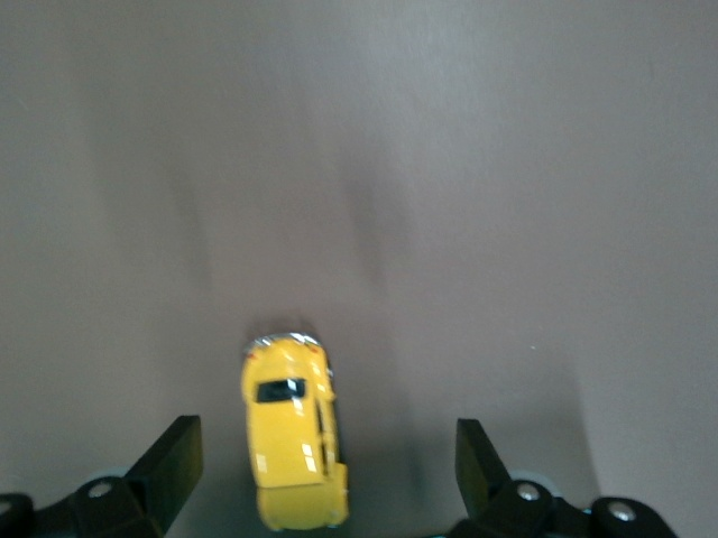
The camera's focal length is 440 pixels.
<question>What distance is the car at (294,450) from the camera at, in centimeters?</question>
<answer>Approx. 21.4 cm.</answer>
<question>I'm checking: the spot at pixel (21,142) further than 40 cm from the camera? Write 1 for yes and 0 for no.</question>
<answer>0</answer>
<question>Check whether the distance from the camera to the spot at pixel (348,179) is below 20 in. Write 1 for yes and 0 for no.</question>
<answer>1</answer>
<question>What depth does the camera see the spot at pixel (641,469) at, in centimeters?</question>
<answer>Approx. 24.3 cm.</answer>
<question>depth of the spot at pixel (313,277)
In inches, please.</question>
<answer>Approx. 9.4 in.</answer>
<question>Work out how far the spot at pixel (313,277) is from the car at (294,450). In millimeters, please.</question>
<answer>Approx. 89 mm.</answer>
